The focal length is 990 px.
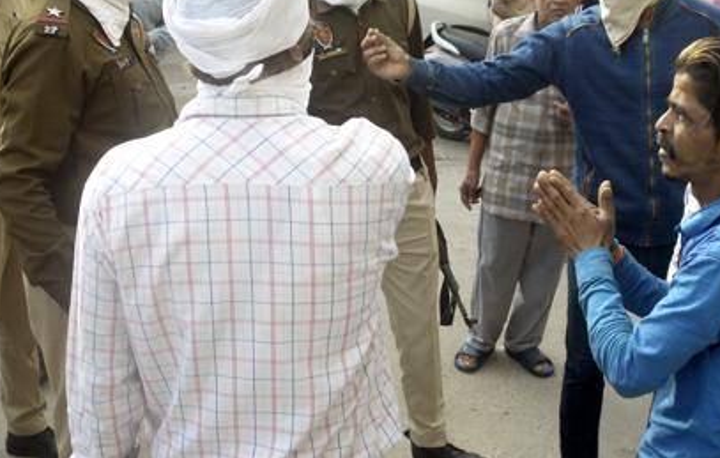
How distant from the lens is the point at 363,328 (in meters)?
1.72

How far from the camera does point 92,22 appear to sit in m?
2.54

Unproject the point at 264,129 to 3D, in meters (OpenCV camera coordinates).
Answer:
(-0.15, -0.16, 1.57)

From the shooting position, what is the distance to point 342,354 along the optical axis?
66.2 inches

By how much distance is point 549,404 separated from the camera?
13.2ft

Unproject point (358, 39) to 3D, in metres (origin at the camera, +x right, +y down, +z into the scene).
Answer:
(-0.01, -0.63, 3.30)

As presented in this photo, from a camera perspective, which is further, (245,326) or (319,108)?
(319,108)

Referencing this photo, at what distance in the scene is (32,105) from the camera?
2433 millimetres

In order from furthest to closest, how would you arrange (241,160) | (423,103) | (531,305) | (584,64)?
(531,305), (423,103), (584,64), (241,160)

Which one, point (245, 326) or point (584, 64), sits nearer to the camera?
point (245, 326)

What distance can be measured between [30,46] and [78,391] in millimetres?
1087

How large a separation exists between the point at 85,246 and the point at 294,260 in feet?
1.11

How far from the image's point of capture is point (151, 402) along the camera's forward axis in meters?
1.72

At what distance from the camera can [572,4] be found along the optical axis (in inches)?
155

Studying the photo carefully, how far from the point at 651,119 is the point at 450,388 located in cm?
166

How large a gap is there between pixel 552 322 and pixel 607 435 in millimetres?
1057

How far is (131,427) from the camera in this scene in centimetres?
173

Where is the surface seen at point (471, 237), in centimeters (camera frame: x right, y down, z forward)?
(67, 5, 595)

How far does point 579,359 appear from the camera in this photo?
3.09 meters

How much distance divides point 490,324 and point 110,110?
2241mm

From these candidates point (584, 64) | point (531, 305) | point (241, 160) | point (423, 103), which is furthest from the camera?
point (531, 305)

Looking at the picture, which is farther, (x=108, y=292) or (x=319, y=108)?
(x=319, y=108)

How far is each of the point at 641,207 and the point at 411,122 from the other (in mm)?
884
